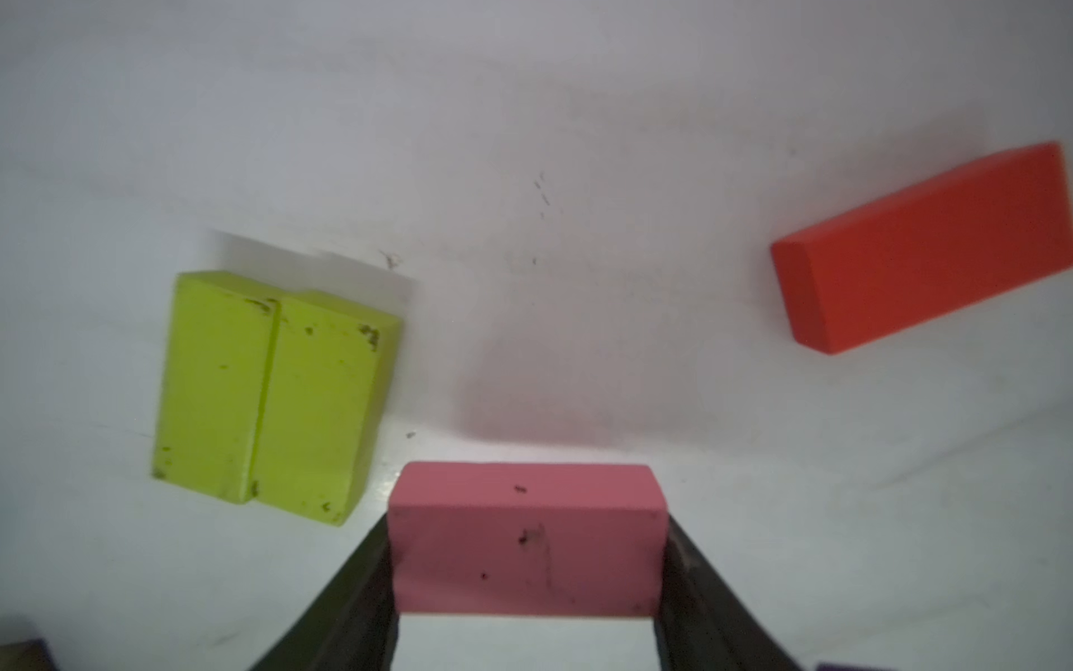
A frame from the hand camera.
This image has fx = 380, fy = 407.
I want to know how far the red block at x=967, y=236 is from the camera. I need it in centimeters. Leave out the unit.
9.1
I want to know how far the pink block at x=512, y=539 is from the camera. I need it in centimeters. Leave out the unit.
7.9
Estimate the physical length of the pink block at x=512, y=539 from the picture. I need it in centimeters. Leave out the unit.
5.9
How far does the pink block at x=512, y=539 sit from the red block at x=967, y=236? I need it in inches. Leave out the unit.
5.0
